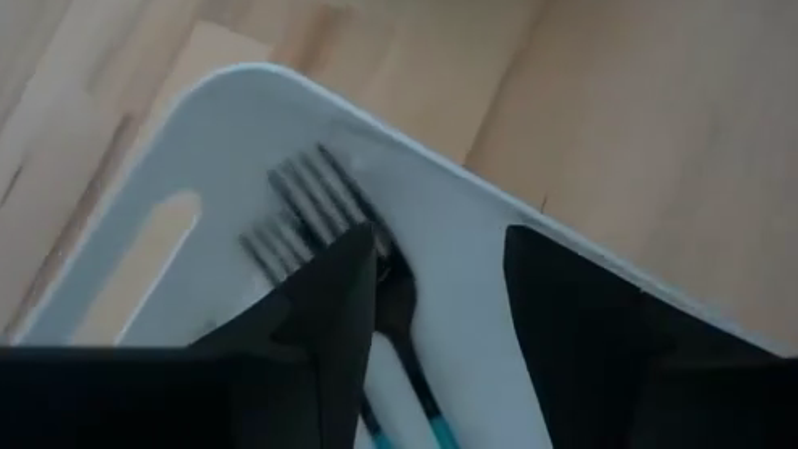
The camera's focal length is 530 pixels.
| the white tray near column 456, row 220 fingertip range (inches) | 3.0 |
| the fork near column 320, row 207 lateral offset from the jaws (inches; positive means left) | +1.6 |
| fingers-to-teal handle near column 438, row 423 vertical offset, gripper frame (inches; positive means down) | +3.2 |
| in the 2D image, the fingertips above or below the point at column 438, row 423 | above |
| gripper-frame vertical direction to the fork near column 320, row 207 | down |
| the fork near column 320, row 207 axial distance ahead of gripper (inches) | 3.1 |
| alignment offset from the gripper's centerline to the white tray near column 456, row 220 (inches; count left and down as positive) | [-0.4, +1.1] |
